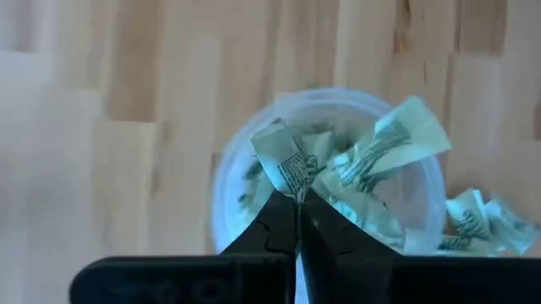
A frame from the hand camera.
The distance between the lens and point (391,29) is 8.3 in.
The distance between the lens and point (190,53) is 8.1 in.
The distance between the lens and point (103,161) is 8.0 in.
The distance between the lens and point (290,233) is 2.8 in.
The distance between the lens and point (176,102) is 8.1 in.
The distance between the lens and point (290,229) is 2.8 in.
